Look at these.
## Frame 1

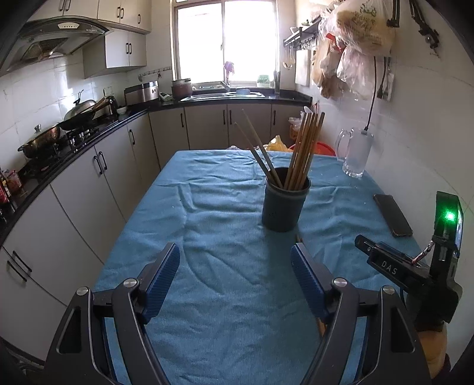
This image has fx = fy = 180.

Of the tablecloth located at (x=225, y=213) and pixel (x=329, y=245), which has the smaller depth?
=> Pixel (x=329, y=245).
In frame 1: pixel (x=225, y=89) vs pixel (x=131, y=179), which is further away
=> Pixel (x=225, y=89).
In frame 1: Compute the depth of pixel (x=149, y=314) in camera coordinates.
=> 2.6 inches.
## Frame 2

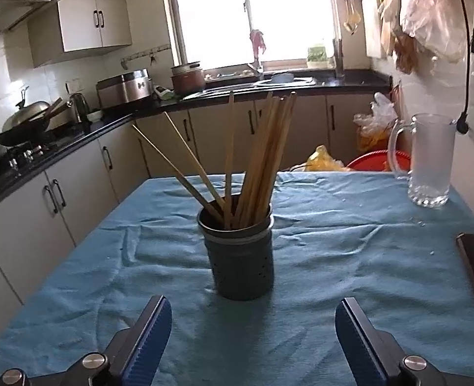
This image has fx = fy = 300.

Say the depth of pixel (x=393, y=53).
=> 36.2 inches.
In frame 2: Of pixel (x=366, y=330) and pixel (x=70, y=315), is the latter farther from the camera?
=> Yes.
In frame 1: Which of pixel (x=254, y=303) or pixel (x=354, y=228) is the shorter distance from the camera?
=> Pixel (x=254, y=303).
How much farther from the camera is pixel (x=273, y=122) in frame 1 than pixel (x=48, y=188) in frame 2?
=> 13.8 inches.
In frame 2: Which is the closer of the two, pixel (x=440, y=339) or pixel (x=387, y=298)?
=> Pixel (x=440, y=339).
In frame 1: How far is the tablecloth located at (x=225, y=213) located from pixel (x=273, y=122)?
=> 50.5 inches.
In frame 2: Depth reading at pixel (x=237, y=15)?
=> 74.4 inches.
